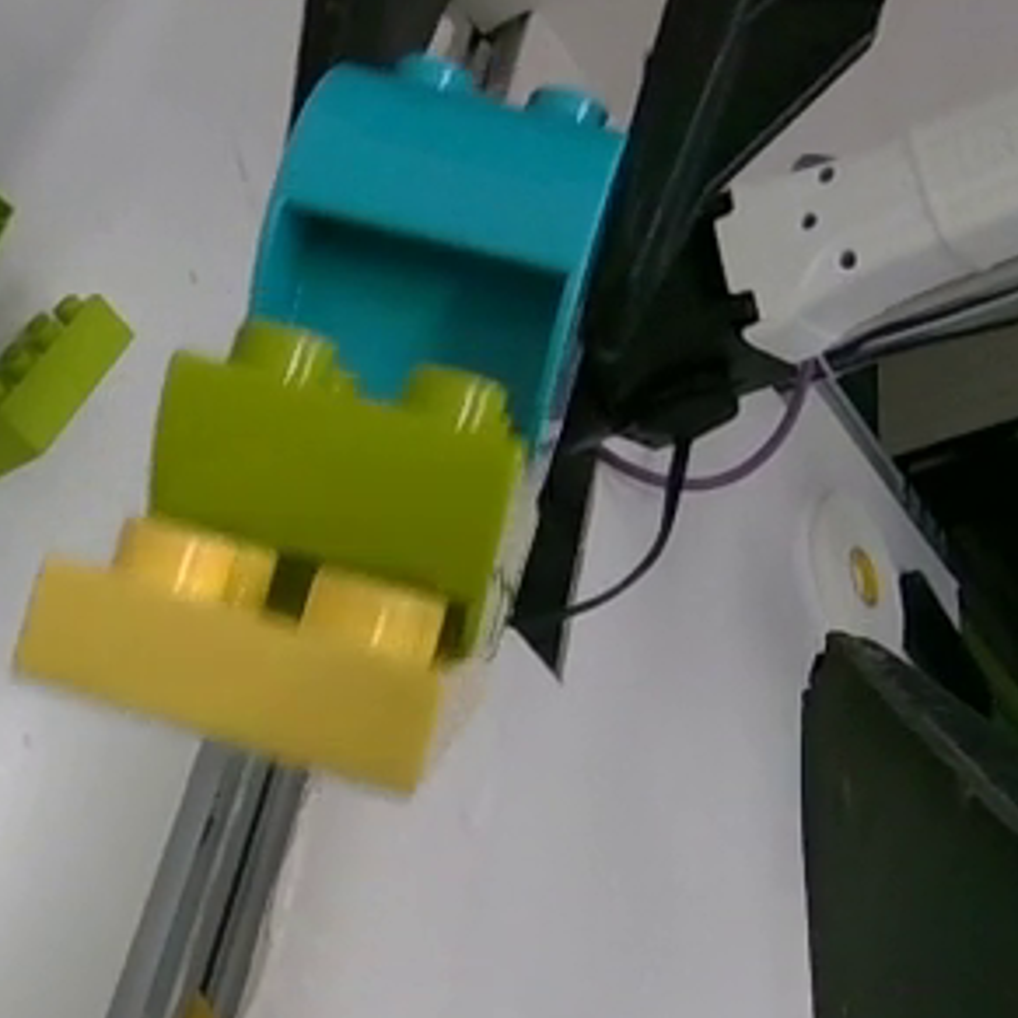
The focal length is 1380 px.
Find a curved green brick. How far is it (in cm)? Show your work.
Position in the image: (393, 491)
Edge pixels: (159, 434), (504, 526)
Apparent size = √((504 - 159)² + (526 - 434)²) = 357 px
Physical size ≈ 3.1 cm
Distance from the camera = focal length · physical size / apparent size = 1380 · 3.1 / 357 = 12.0 cm
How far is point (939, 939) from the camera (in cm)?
9.8
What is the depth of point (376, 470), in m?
0.117
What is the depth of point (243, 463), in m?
0.118
